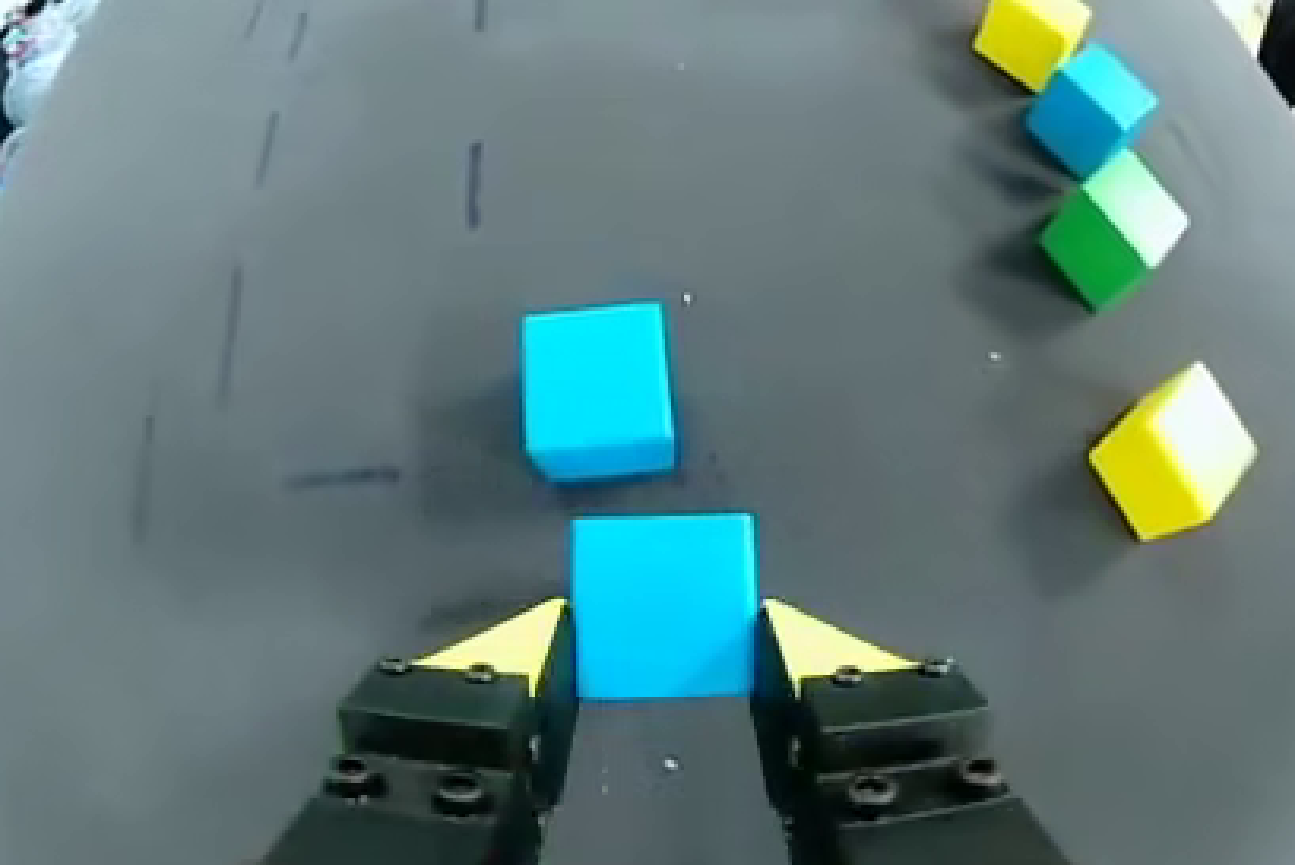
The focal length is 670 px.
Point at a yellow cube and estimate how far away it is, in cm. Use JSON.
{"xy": [1036, 23], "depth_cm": 18.0}
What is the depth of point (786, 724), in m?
0.079
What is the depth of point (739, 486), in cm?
15.4
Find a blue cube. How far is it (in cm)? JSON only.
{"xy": [666, 587], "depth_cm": 10.2}
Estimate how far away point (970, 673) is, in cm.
13.3
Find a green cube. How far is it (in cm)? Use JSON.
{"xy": [1122, 223], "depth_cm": 14.5}
